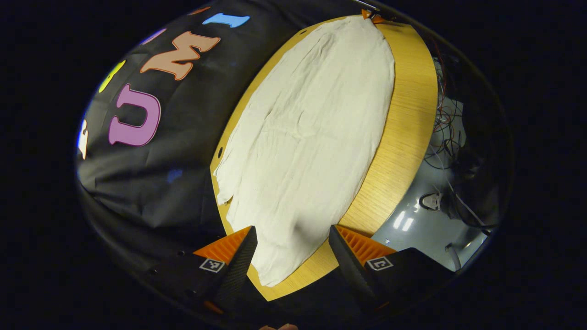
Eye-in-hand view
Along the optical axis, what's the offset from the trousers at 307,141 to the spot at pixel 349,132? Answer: around -0.041 m
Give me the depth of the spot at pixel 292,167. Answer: around 0.199 m
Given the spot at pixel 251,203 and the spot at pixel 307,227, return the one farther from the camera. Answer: the spot at pixel 251,203
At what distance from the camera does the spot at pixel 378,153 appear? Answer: around 0.121 m
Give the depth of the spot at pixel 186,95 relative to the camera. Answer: around 0.441 m
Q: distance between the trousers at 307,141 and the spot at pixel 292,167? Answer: around 0.044 m
